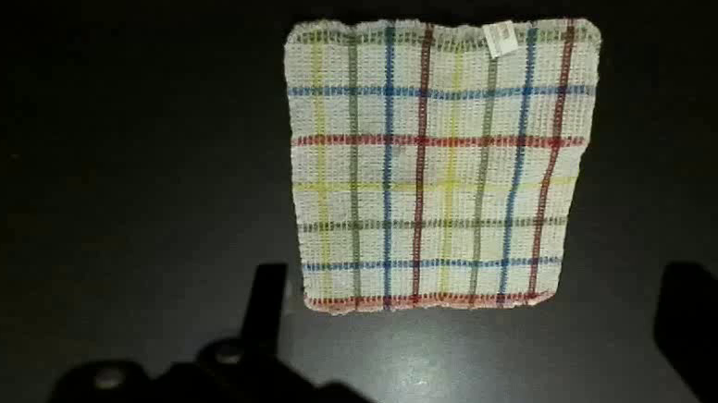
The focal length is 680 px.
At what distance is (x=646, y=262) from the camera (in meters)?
0.645

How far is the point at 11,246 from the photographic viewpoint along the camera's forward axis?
0.606 metres

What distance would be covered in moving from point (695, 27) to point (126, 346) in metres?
0.581

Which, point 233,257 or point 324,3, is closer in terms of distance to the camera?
point 324,3

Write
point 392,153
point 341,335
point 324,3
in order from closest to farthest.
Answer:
1. point 324,3
2. point 392,153
3. point 341,335

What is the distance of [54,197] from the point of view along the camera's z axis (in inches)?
23.05

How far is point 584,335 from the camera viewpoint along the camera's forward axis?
2.238 ft

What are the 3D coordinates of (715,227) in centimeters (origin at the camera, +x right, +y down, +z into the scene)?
(32.9, 2.5, 63.1)

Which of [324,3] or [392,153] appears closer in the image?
[324,3]

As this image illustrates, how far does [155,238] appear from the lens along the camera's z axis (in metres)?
0.608

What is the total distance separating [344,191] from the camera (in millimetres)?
595

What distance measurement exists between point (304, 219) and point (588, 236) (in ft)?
0.859

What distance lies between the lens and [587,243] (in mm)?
632

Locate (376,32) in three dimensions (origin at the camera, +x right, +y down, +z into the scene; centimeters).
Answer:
(1.3, -13.1, 53.4)

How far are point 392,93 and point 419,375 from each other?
0.306 meters

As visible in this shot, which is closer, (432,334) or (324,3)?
(324,3)

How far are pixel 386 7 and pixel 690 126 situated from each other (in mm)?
280

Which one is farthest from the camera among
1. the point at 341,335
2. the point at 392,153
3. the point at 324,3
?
the point at 341,335

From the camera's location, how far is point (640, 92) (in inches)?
22.35

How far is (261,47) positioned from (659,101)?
0.330 meters

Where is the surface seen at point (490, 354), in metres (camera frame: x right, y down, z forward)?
(0.134, 0.157, 0.688)

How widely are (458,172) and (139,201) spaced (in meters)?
0.279

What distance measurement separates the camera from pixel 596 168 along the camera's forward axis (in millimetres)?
598
